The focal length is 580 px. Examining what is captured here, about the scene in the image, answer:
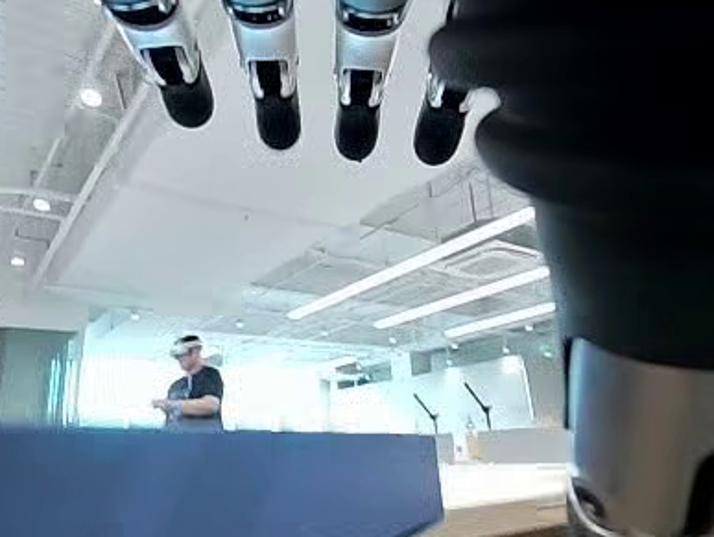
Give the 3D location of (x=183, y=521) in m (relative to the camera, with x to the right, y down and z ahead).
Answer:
(-0.033, 0.049, 0.108)

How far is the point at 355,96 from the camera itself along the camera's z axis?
18.8 cm

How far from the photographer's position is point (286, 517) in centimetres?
13.3

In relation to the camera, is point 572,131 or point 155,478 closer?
point 572,131

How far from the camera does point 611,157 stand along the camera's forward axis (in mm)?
54

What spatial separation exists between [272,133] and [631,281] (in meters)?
0.158

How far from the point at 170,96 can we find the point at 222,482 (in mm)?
117

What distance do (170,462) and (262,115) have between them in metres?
0.124

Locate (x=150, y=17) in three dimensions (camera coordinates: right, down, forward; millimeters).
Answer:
(-46, -56, 129)

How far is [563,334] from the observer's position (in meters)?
0.077

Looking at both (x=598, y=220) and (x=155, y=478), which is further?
(x=155, y=478)

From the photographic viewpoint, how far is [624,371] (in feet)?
0.227

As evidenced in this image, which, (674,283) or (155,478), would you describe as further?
(155,478)

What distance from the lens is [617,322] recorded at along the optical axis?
65 millimetres

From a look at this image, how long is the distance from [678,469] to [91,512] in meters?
0.085

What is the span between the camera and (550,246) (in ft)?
0.228

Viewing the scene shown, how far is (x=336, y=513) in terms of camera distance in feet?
0.491

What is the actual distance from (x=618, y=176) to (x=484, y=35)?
0.059ft

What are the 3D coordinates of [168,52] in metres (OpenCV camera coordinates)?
(-0.049, -0.056, 0.150)

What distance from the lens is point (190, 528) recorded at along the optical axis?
109 mm

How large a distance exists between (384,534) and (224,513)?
0.230ft
